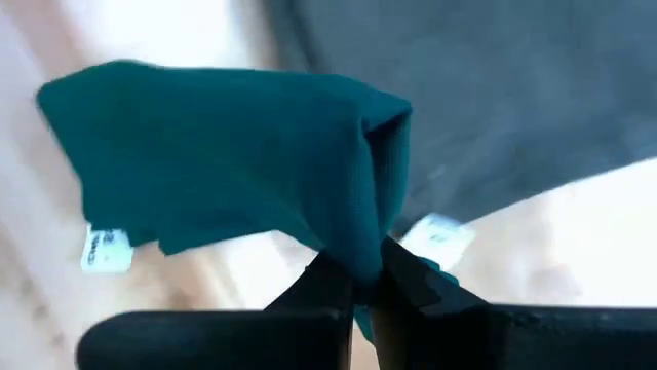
(1) What is the depth value of the spot at pixel (64, 309) (metres)? Just the number.
Solution: 0.246
(2) What is the depth value of the spot at pixel (564, 148) (metres)? Just the number.
Solution: 0.200
(3) What is the depth value of the spot at pixel (634, 319) (metres)? Just the number.
Solution: 0.035
